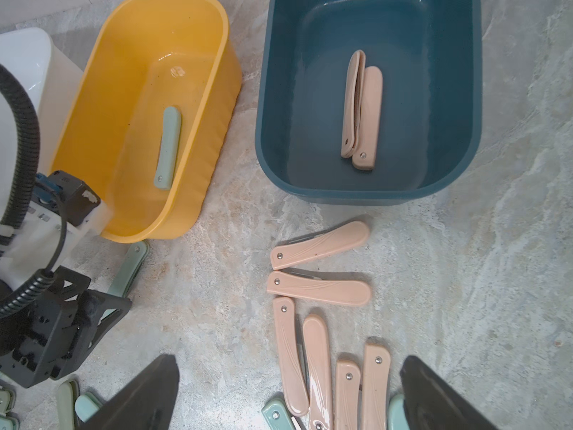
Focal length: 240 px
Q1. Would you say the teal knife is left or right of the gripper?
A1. Left.

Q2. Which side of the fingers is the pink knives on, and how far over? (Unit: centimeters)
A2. 2.9 centimetres right.

